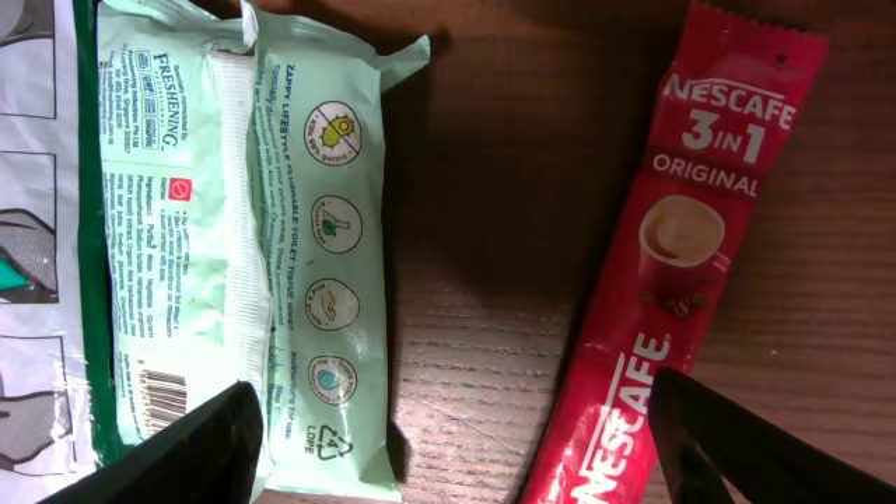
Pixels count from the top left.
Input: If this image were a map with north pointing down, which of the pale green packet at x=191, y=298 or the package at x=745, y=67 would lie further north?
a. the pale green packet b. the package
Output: a
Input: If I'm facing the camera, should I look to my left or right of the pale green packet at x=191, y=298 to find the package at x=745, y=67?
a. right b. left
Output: b
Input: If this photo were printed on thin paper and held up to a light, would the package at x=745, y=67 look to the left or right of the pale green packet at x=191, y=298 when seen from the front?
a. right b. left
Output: a
